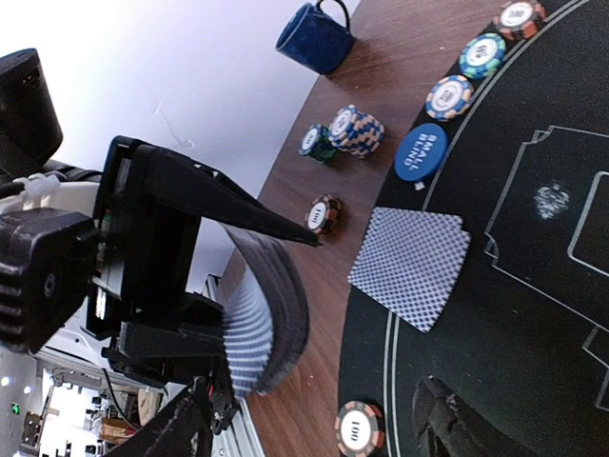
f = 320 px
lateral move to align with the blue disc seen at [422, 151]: Right 3 inches
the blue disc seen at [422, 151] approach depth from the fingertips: 6 inches
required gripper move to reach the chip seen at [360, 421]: Right 1 inch, then down 4 inches, then forward 2 inches
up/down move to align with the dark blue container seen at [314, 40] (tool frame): Up 6 inches
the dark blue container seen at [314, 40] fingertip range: 17 inches
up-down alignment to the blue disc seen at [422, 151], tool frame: Up 2 inches
